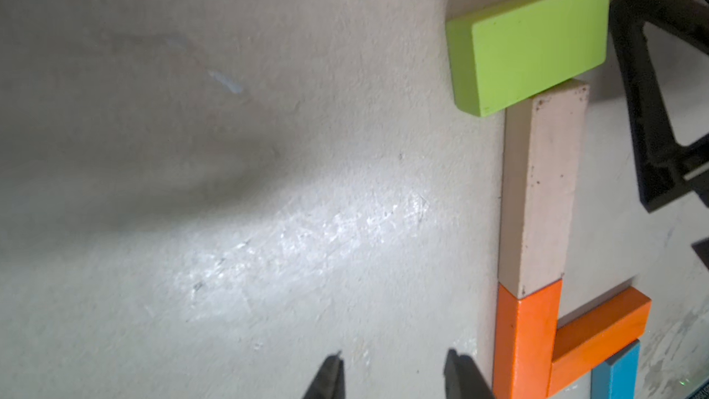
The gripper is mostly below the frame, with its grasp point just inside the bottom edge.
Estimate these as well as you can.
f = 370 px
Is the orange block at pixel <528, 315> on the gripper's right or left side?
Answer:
Right
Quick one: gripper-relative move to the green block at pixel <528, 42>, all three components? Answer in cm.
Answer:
Right: 3.9 centimeters, up: 6.7 centimeters and forward: 6.1 centimeters
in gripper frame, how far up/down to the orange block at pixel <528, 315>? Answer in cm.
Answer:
Down: 4.9 centimeters
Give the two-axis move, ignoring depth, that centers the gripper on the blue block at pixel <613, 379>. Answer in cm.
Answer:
Right: 14.1 centimeters and down: 14.6 centimeters
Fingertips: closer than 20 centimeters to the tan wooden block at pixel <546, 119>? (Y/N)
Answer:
Y
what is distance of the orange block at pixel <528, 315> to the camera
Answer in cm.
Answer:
17.4 centimeters
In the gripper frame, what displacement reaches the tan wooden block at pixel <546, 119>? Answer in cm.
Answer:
Right: 5.2 centimeters, up: 4.1 centimeters and forward: 6.7 centimeters
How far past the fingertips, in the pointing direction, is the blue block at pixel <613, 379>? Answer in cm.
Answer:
10.0 centimeters
